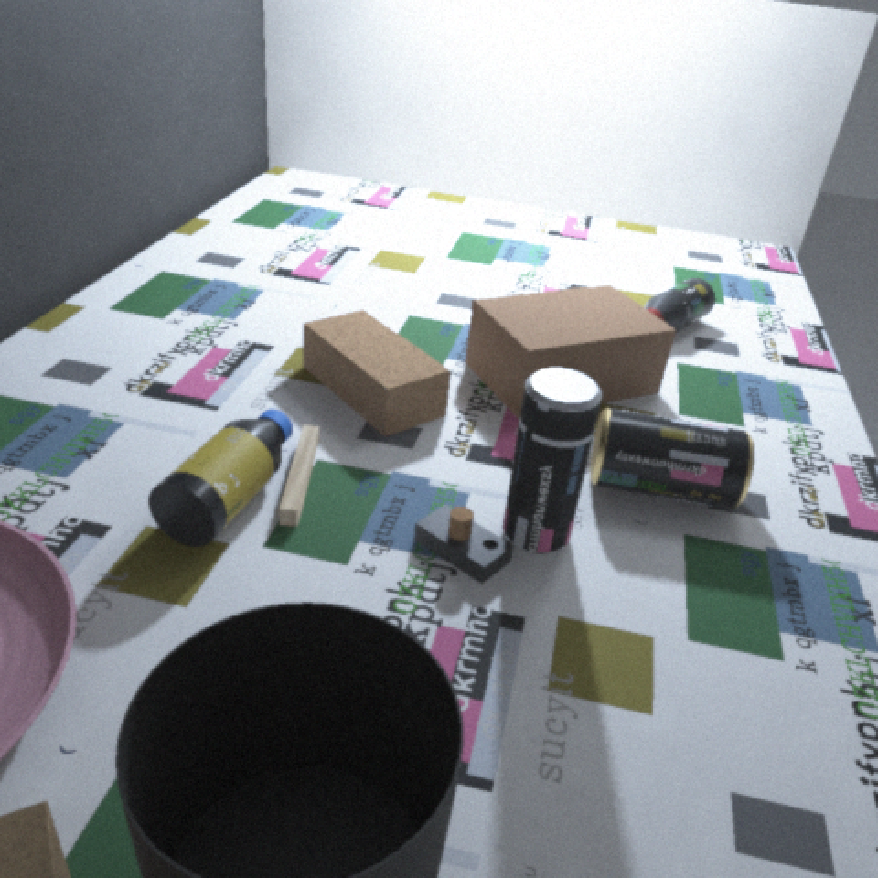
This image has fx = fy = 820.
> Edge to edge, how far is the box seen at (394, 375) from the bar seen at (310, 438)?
5.3 cm.
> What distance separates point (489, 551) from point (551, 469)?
7.6 cm.
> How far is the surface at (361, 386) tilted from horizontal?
90 deg.
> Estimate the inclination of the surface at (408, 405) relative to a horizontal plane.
90 deg.
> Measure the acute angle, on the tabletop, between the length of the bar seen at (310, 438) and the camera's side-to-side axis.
89 deg.
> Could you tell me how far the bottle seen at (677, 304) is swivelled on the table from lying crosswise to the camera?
47 deg.
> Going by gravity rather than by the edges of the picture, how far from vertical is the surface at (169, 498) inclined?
0 deg.
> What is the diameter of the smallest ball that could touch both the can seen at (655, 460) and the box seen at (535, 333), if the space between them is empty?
7.7 cm.
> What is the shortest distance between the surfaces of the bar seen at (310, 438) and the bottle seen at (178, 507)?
0.8 cm.
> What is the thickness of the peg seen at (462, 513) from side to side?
1.7 cm.
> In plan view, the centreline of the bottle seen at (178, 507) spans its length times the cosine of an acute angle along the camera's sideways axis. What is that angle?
70 deg.
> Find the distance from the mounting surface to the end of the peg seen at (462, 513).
1.8 cm.
